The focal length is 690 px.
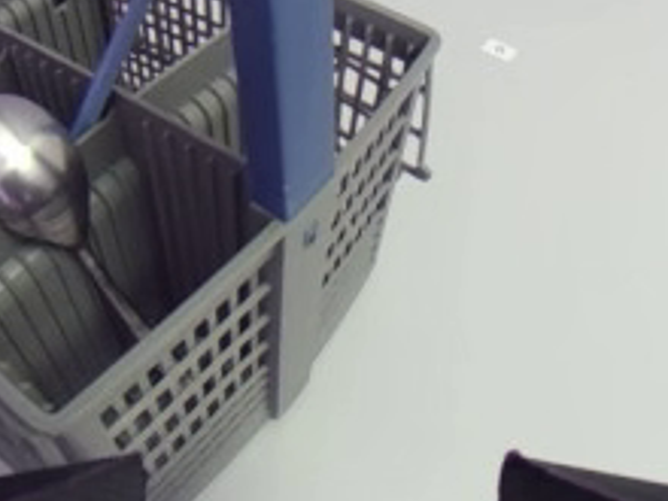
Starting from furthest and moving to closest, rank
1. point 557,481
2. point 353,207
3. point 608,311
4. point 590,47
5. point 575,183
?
point 590,47 → point 575,183 → point 608,311 → point 353,207 → point 557,481

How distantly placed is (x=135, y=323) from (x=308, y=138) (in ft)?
0.306

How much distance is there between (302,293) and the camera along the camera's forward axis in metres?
0.181

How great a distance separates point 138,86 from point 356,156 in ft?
0.528

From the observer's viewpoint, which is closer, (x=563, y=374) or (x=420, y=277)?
(x=563, y=374)

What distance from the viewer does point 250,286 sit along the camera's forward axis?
158 mm

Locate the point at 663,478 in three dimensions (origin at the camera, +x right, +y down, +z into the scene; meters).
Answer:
(0.129, 0.088, 0.238)

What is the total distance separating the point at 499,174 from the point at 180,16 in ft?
0.542

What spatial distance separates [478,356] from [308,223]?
0.135 metres

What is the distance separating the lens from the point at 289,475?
0.232 metres

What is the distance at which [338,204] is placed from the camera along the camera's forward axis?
17.3 cm

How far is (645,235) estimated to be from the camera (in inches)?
12.20

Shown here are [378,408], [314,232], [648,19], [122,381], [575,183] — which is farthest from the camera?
[648,19]

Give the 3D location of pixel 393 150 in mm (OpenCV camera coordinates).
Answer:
(17, -30, 201)

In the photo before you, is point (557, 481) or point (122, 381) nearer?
point (557, 481)

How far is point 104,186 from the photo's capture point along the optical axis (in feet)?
0.590

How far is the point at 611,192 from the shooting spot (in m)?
0.324

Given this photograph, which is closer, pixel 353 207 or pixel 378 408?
pixel 353 207

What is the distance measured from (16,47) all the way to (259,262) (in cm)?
10.6

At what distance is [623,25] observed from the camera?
1.368ft

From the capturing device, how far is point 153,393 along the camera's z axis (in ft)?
0.475

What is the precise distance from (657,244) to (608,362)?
0.249 feet

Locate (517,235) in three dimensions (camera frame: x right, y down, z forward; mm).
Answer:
(82, -7, 303)
